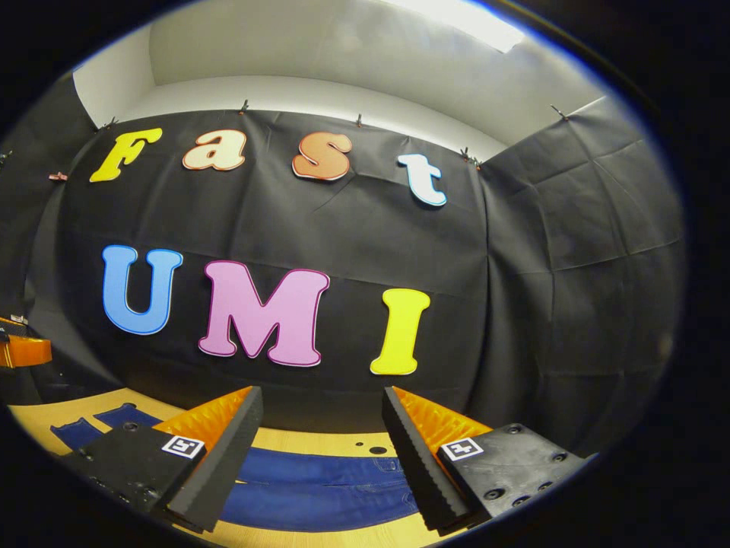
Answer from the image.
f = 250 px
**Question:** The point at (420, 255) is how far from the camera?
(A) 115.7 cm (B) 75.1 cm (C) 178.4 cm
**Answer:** B

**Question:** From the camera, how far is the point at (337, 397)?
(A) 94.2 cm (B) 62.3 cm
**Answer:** B

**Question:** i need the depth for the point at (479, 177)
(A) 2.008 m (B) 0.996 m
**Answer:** B

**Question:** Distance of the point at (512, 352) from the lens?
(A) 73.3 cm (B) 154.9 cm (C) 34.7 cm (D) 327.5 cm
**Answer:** A

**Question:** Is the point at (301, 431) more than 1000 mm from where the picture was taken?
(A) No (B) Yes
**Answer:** A

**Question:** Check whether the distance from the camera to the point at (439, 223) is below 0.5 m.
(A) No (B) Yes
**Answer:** A

